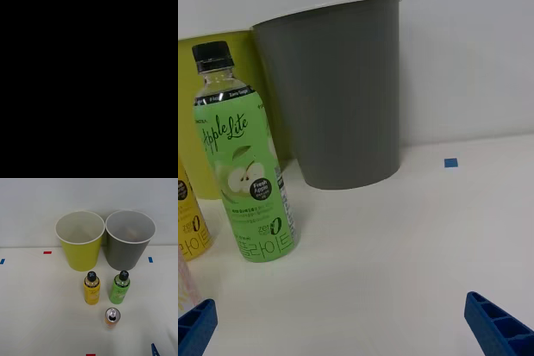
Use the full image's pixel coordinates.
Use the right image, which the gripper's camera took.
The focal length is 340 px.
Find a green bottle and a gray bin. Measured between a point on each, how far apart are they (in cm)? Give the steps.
Green bottle: at (243, 164), depth ≈ 30.1 cm
Gray bin: at (338, 95), depth ≈ 42.1 cm
Offset across the image ≈ 13.1 cm
Depth offset = 42.1 - 30.1 = 12.0 cm
Distance = √(offset across the image² + depth offset²) = √(13.1² + 12.0²) = 17.8 cm
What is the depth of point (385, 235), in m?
0.353
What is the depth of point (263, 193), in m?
0.317
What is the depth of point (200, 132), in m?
0.296
